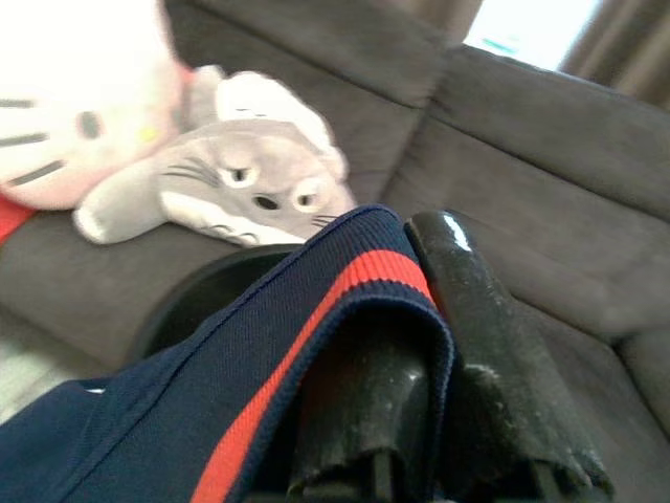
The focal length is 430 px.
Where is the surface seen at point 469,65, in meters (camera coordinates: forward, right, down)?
(0.969, 0.305, -0.413)

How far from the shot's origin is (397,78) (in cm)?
96.6

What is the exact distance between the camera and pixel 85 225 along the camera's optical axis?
643 mm

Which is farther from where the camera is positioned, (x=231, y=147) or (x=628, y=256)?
(x=628, y=256)

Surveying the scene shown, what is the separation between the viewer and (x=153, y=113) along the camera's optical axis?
720mm

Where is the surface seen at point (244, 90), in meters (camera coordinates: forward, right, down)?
(0.794, -0.171, -0.291)

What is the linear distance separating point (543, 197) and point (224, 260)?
85.0 cm

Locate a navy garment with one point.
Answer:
[263, 362]

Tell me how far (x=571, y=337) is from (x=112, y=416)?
1.023 meters

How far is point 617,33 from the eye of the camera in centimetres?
106.0

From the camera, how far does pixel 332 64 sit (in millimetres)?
964

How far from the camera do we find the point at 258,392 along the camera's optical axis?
0.229 ft

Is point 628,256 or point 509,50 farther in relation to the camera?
point 509,50

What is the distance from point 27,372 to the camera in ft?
2.966

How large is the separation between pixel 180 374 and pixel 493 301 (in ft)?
0.252

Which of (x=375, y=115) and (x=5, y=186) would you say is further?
(x=375, y=115)

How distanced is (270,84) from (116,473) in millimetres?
809

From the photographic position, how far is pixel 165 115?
2.463ft
